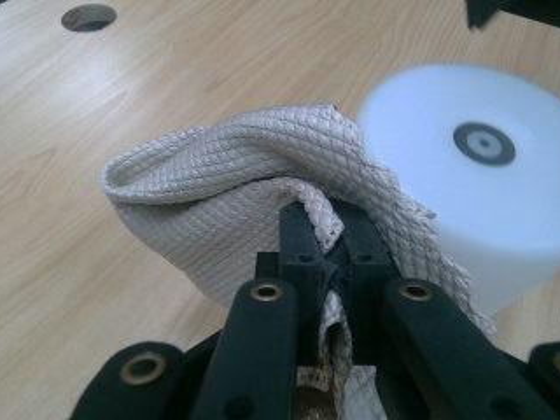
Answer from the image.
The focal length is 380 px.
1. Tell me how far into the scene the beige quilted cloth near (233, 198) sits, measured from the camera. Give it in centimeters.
10.0 centimeters
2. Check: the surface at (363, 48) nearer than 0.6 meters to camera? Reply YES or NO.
YES
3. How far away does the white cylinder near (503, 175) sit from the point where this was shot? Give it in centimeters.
11.4 centimeters
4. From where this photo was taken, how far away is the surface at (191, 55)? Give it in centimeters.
33.3 centimeters
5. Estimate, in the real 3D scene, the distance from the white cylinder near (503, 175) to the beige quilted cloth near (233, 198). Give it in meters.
0.081 meters
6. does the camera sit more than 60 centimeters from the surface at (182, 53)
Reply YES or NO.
NO
